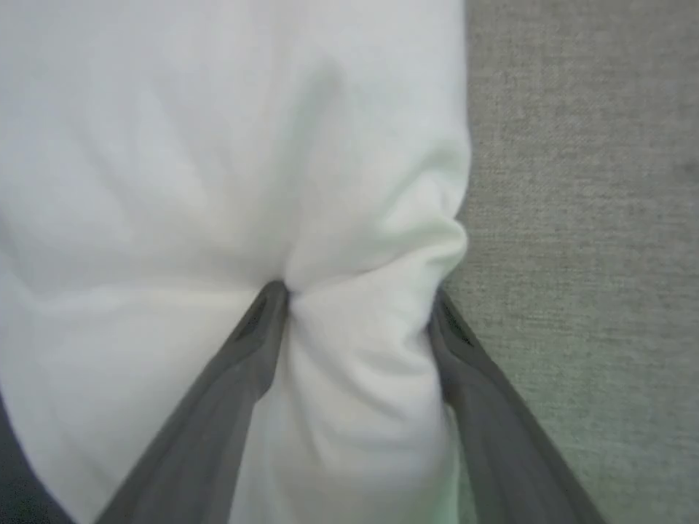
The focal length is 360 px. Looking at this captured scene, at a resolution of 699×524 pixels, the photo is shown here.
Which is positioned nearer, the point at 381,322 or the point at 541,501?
the point at 541,501

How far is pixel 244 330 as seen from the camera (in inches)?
3.39

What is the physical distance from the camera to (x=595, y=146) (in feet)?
0.304

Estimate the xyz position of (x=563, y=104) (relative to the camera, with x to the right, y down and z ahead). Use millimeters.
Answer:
(57, -42, 96)

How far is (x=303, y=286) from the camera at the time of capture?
0.333 ft

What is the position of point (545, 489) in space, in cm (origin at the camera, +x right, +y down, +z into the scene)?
(3.1, 3.6, 5.7)

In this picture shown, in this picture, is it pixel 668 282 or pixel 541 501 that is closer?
pixel 541 501

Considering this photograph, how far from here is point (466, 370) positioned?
77 mm

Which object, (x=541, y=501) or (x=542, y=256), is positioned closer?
(x=541, y=501)

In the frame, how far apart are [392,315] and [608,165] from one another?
0.219 ft

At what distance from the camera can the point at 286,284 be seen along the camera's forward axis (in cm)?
10.4

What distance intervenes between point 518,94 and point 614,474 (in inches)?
3.88

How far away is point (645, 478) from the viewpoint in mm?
82

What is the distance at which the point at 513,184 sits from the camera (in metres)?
0.096

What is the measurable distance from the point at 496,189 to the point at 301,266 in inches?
2.23

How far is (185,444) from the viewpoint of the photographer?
6.1 cm

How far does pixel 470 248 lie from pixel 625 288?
37 mm

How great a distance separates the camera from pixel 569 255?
9.1cm

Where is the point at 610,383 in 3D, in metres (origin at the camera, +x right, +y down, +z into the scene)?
(0.062, 0.029, 0.086)

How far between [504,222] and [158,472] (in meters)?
0.093

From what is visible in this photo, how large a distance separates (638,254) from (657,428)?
4.1 cm
